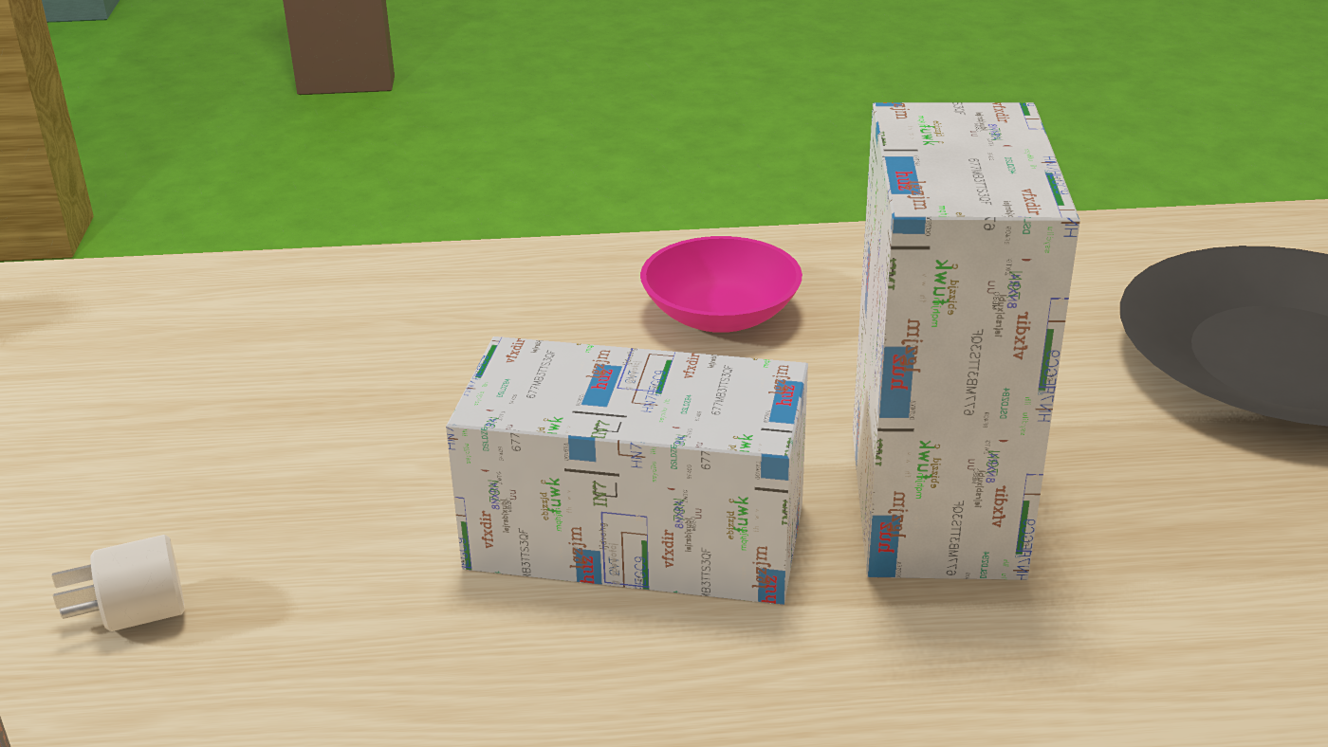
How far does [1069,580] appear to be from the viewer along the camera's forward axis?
2.003ft

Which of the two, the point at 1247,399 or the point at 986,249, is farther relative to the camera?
the point at 1247,399

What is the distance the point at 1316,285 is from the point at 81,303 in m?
0.629

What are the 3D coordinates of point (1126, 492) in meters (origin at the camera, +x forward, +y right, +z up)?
(0.657, 0.196, -0.050)

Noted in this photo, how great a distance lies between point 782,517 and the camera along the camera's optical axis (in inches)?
22.73

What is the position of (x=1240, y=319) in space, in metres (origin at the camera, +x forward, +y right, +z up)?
(0.766, 0.284, 0.026)

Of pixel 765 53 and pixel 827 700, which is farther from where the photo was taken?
pixel 765 53

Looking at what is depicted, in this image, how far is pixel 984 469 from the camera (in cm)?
58.2

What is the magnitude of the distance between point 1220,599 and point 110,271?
1.903 feet

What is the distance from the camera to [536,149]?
2944 millimetres

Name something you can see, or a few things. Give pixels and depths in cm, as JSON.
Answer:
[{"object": "plug", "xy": [124, 584], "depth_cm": 58.0}]

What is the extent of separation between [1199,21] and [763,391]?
10.434ft

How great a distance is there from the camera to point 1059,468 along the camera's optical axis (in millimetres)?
672

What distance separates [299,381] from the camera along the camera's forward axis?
29.13 inches

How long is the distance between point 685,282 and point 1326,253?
344 mm

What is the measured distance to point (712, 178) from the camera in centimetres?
282.6

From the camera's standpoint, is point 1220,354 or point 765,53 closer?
point 1220,354

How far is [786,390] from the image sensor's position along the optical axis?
599 millimetres
